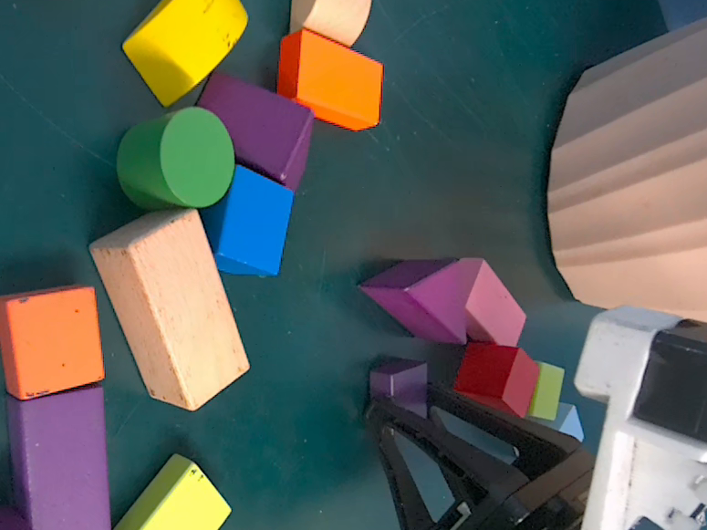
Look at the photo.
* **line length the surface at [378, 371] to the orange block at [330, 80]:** 12.9 cm
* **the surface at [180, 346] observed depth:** 19.7 cm
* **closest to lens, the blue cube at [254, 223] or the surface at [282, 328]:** The blue cube at [254, 223]
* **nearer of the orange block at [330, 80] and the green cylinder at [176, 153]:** The green cylinder
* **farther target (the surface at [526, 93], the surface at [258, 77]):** The surface at [526, 93]
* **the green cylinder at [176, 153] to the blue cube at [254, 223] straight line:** 3.9 cm
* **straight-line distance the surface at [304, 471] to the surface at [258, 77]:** 16.5 cm
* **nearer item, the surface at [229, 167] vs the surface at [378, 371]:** The surface at [229, 167]
